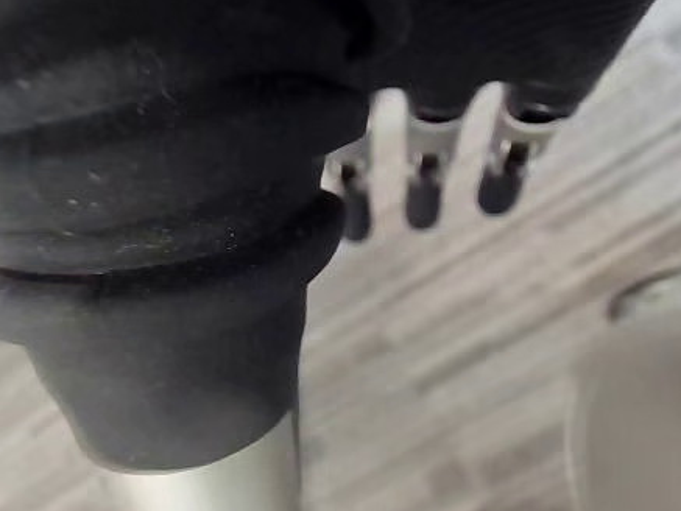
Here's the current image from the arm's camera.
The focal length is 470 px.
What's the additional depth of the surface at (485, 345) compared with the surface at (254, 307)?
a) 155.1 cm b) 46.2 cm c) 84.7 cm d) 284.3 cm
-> b
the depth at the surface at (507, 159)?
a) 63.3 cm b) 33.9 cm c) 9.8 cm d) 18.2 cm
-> d
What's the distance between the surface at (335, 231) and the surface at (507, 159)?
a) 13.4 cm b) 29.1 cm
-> a
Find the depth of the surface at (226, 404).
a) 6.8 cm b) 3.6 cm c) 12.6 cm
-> a
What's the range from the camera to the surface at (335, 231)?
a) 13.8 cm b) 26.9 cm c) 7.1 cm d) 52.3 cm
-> c
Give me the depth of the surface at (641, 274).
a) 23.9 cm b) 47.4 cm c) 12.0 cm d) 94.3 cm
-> b
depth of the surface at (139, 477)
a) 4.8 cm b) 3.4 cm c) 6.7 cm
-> c
